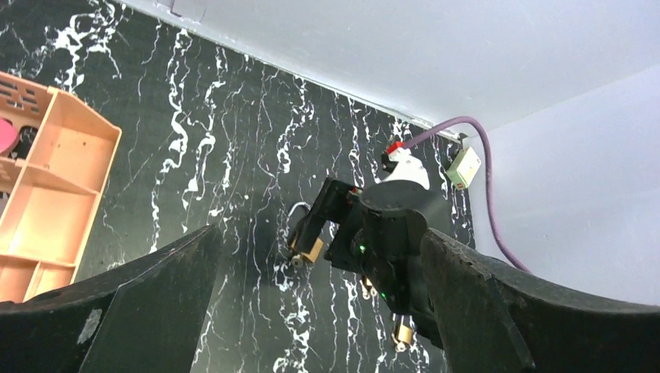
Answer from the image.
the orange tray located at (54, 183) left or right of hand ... Left.
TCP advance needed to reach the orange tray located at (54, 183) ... 0.142 m.
